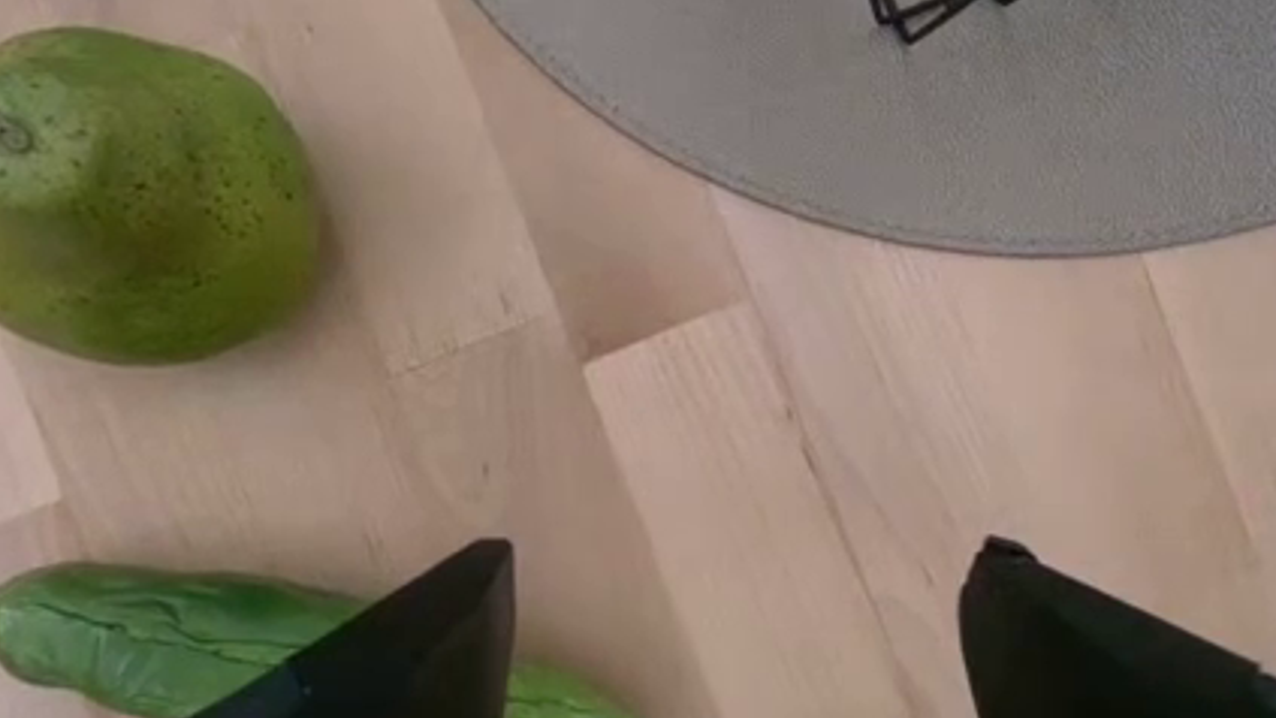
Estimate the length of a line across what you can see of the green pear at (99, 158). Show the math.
Physical size ≈ 6.9 cm
Opposite edges: (90, 358), (106, 30)
Size in pixels = √((106 - 90)² + (358 - 30)²) = 328 px
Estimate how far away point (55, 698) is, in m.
0.261
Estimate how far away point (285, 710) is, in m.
0.066
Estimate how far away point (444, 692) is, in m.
0.079
